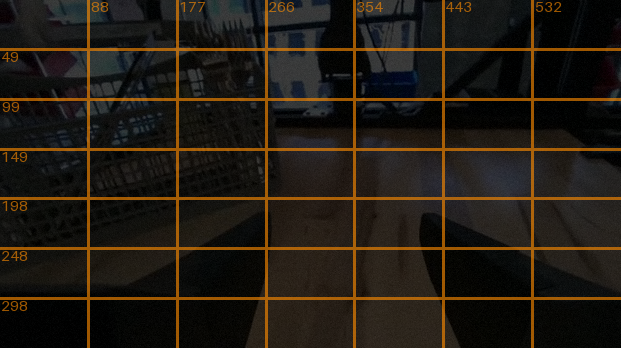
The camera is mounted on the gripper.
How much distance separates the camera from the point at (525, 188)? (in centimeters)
Roughly 36.2 centimeters.
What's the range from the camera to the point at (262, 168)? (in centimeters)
Roughly 38.5 centimeters.
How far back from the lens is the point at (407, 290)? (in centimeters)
Roughly 24.5 centimeters.
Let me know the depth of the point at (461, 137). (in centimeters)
Roughly 52.1 centimeters.
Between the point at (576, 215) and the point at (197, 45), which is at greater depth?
The point at (197, 45).
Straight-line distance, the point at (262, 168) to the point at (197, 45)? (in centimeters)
Roughly 15.9 centimeters.
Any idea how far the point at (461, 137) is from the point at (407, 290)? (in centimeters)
Roughly 36.0 centimeters.
